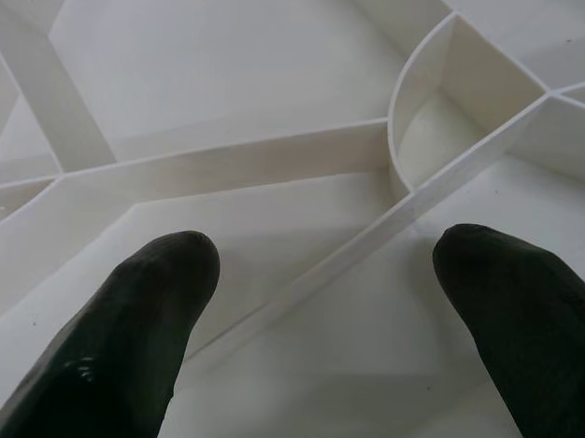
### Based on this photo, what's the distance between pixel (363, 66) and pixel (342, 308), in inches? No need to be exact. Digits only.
3

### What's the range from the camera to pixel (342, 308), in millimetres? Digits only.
108

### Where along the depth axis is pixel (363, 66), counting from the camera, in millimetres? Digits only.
135

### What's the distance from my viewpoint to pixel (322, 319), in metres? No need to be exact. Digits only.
0.11

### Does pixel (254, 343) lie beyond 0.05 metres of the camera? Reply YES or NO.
YES

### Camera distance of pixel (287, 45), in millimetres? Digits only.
147

